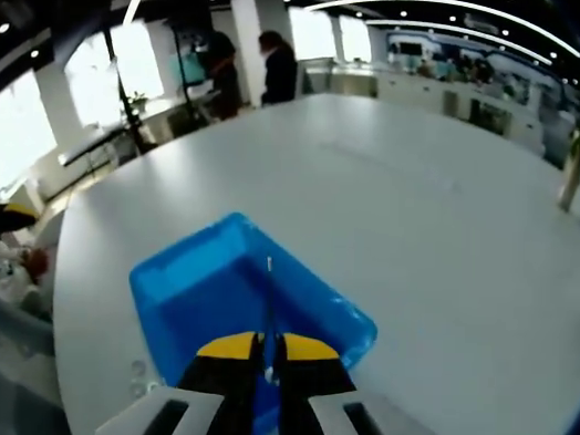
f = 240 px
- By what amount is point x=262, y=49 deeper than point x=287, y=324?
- 48.7 inches
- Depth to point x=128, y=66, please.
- 100.7 inches
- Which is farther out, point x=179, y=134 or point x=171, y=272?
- point x=179, y=134
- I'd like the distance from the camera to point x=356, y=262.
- 9.1 inches
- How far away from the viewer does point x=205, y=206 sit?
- 13.3 inches
